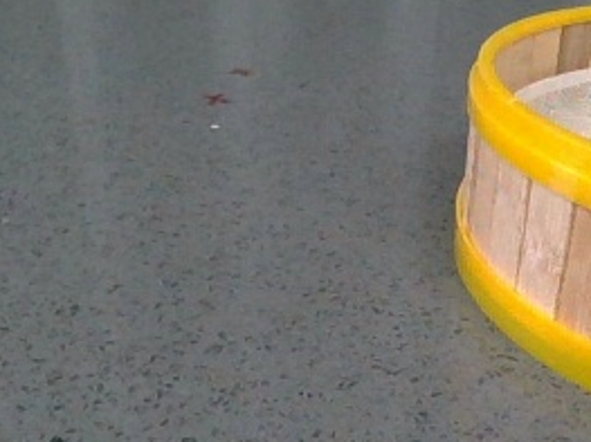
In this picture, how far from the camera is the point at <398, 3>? Relative to the camera, the point at <398, 3> sits at a depth of 0.694 m.
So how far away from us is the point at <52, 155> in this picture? Looking through the camera, the point at <52, 155> is about 0.396 m away.
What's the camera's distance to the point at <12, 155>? The estimated depth of the point at <12, 155> from the camera is 0.396 m.
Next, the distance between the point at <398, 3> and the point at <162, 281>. The point at <398, 3> and the point at <162, 281> are 0.453 m apart.
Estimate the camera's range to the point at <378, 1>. From the viewpoint of this photo, the point at <378, 1> is 0.700 m away.
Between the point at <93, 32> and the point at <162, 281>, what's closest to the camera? In this photo, of the point at <93, 32> and the point at <162, 281>, the one closer to the camera is the point at <162, 281>.
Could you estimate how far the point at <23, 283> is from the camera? In camera coordinates, the point at <23, 283> has a depth of 0.298 m.
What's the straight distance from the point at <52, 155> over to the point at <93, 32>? The distance separating the point at <52, 155> and the point at <93, 32> is roughly 0.212 m.
